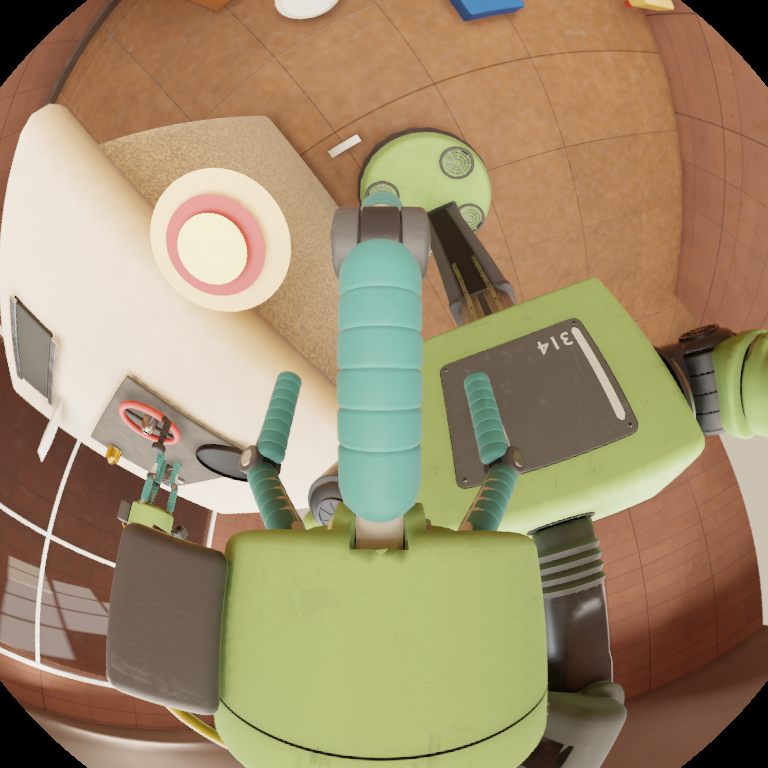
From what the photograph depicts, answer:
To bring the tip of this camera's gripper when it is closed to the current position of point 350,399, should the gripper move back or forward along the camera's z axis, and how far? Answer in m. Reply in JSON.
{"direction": "back", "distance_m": 0.089}

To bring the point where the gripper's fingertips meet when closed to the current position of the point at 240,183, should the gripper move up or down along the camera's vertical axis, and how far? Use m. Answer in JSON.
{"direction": "up", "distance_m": 0.141}

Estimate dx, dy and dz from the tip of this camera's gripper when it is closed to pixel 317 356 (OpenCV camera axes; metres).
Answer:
(-0.152, -0.041, 0.526)

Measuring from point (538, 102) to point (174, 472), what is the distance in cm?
179.9

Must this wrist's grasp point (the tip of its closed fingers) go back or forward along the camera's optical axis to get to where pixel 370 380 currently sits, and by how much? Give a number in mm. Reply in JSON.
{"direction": "back", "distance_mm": 91}

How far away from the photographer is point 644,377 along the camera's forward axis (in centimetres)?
17.5

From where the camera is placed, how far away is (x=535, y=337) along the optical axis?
257 mm

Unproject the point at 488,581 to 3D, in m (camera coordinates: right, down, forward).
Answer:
(0.017, 0.031, 0.037)

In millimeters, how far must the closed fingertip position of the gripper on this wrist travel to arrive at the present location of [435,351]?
197

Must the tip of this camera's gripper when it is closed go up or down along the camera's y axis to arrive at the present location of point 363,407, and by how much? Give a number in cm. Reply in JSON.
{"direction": "down", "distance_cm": 2.5}

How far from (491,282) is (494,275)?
2.8cm

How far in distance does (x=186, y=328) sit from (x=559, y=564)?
0.504 metres

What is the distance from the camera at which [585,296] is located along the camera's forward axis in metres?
0.249

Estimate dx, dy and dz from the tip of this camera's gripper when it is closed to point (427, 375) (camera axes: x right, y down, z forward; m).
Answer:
(0.046, 0.013, 0.174)

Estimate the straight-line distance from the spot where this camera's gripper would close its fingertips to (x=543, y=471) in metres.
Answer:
0.160

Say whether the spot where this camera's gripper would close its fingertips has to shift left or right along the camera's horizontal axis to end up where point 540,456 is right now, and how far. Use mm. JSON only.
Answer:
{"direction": "right", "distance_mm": 120}

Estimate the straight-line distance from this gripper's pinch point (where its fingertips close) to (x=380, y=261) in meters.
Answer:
0.091

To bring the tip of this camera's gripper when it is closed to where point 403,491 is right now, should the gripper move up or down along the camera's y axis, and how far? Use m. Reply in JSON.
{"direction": "down", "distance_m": 0.038}

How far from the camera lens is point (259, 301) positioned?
274mm

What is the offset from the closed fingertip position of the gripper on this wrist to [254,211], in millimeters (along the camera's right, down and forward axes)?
(-109, -123, 69)
